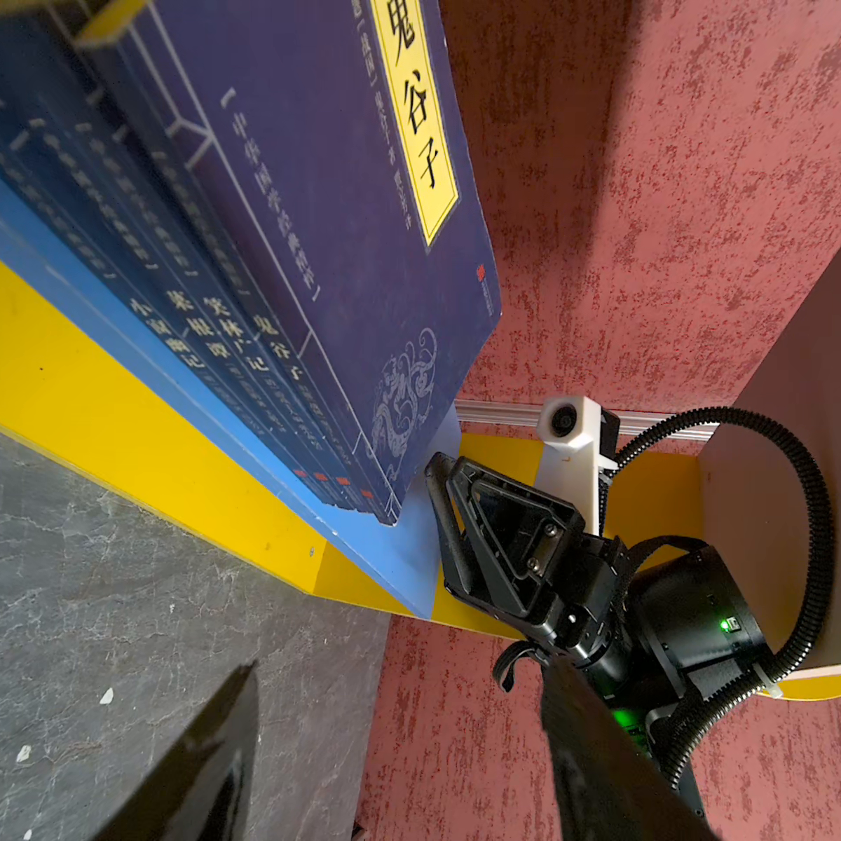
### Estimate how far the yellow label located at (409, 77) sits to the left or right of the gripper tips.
right: 0.4 centimetres

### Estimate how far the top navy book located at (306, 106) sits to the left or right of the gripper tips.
left: 2.0 centimetres

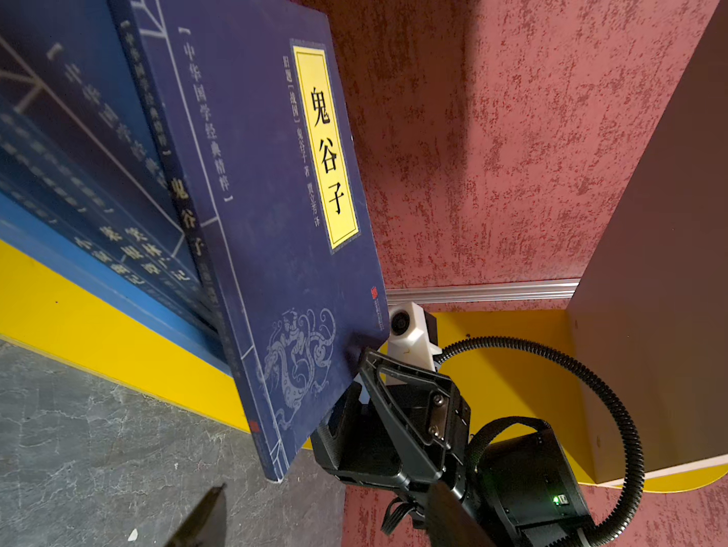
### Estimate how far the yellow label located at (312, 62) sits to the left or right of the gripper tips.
left: 0.5 centimetres

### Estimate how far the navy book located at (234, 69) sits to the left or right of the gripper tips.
left: 3.2 centimetres

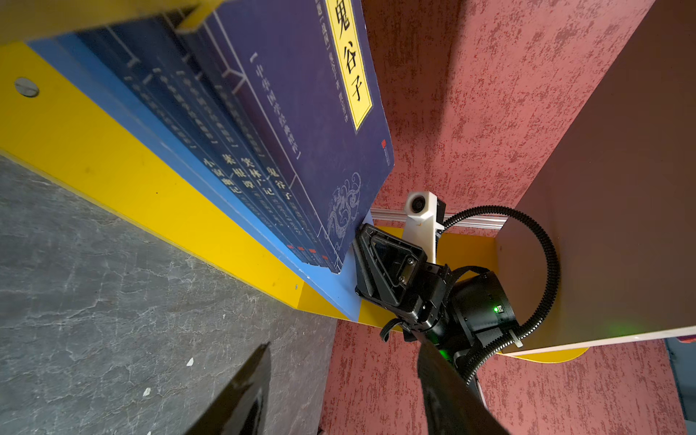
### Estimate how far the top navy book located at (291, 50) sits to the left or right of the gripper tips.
left: 2.1 centimetres

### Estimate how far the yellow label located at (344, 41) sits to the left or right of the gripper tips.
right: 0.2 centimetres

